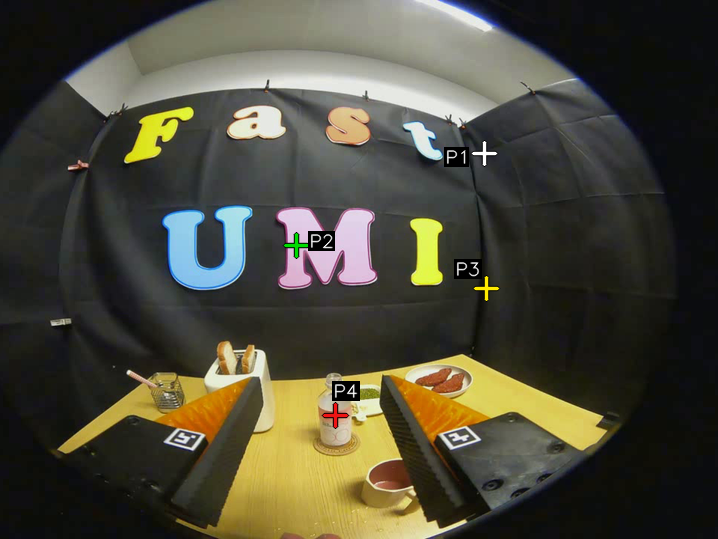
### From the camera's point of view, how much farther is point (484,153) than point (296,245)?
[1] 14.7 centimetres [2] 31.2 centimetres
2

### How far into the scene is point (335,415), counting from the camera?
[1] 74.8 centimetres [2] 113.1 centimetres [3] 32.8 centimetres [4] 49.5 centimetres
3

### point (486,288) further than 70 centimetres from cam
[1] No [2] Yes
2

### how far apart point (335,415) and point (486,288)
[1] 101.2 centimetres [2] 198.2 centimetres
1

